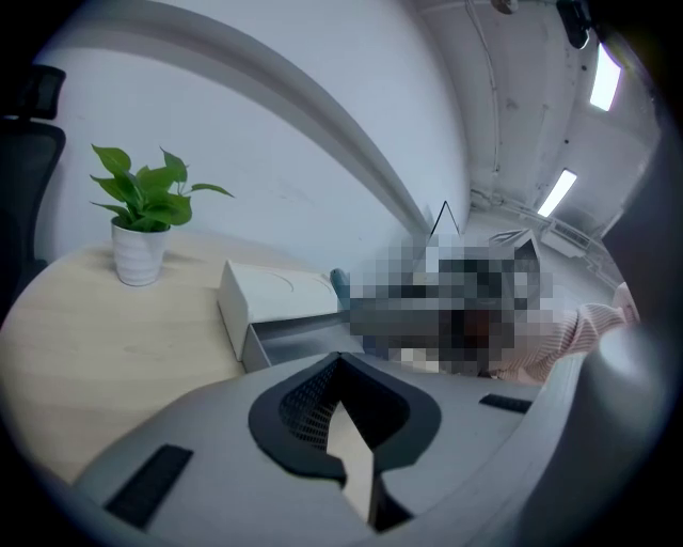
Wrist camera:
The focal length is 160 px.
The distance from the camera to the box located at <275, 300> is 22 cm.
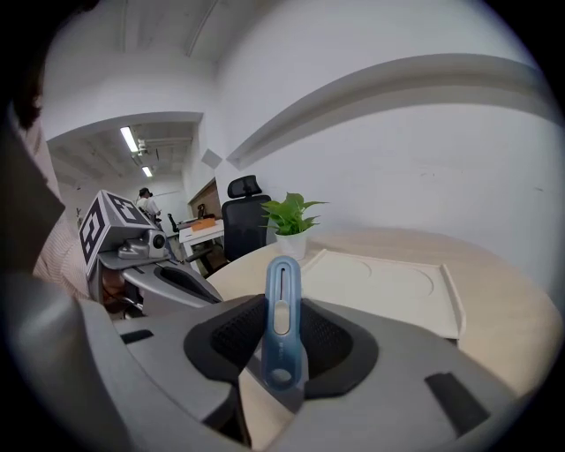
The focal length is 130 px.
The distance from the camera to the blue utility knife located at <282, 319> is 10 cm.
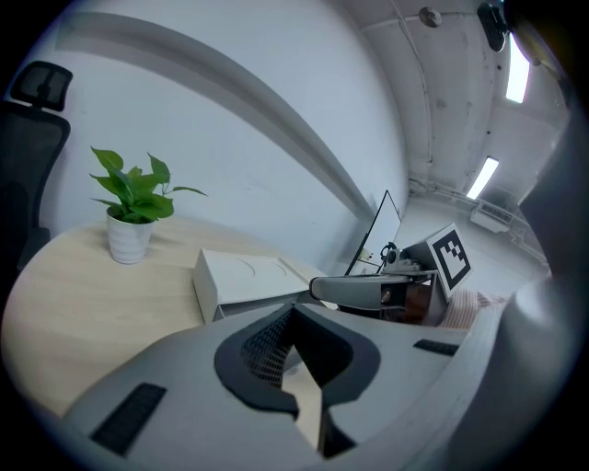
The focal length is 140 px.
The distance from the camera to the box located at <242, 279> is 25 cm.
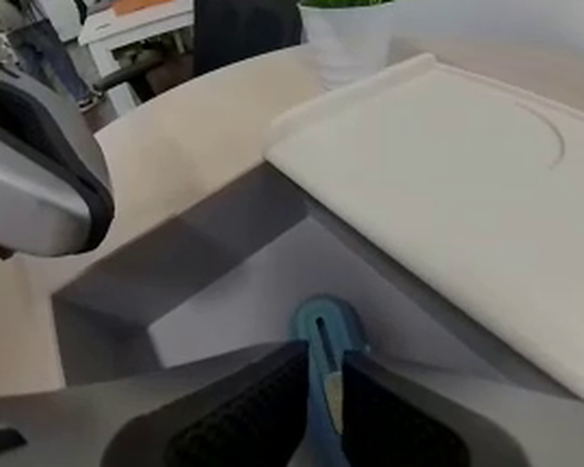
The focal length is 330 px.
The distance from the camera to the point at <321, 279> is 18 cm.
